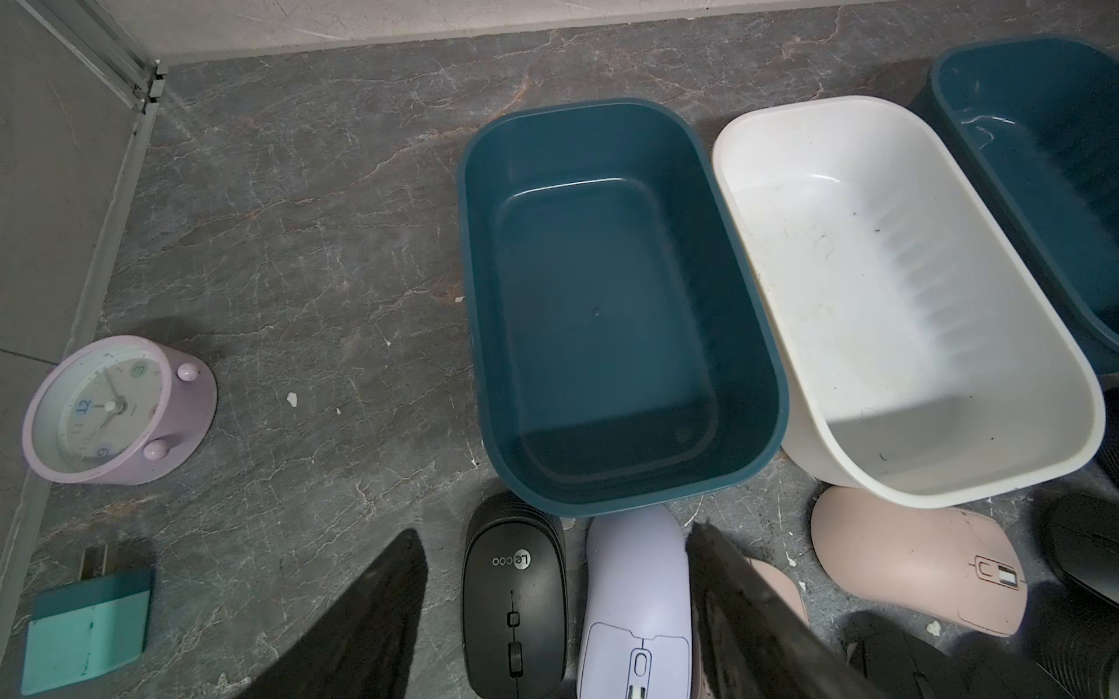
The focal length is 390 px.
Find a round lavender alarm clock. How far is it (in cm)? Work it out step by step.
Pixel: (118, 418)
Edges: (117, 483), (121, 335)
Size in the image = √((121 − 117)² + (483 − 335)²) = 148 px
Physical size ≈ 8.5 cm
Distance = focal length × physical size ÷ size in the image = 390 × 8.5 ÷ 148 = 22.4 cm
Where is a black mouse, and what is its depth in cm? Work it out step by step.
Pixel: (514, 569)
Edges: (461, 595), (566, 595)
Size in the image = 566 − 461 = 105 px
Physical size ≈ 5.6 cm
Distance = focal length × physical size ÷ size in the image = 390 × 5.6 ÷ 105 = 20.8 cm
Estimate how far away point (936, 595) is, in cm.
20.8
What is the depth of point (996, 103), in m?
0.348
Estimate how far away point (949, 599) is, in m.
0.207
